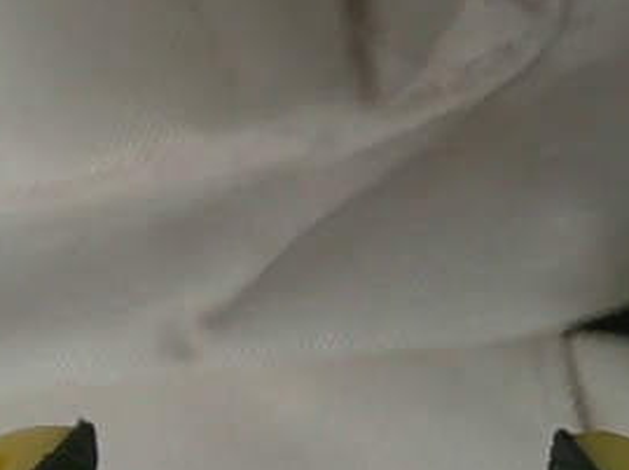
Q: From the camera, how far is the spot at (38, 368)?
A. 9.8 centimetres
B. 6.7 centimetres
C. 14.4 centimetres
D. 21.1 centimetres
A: C. 14.4 centimetres
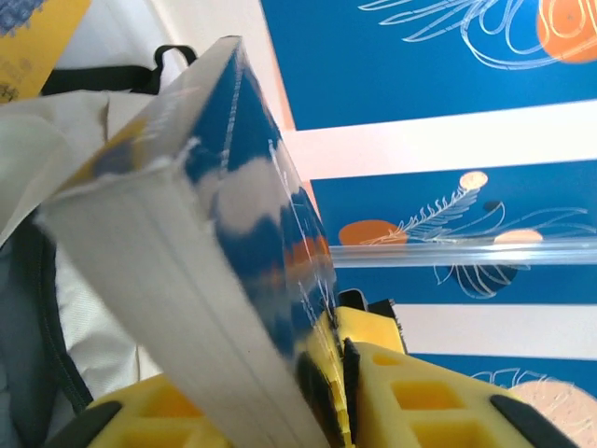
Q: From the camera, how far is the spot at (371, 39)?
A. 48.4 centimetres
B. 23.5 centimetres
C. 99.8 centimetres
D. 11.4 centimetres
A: A. 48.4 centimetres
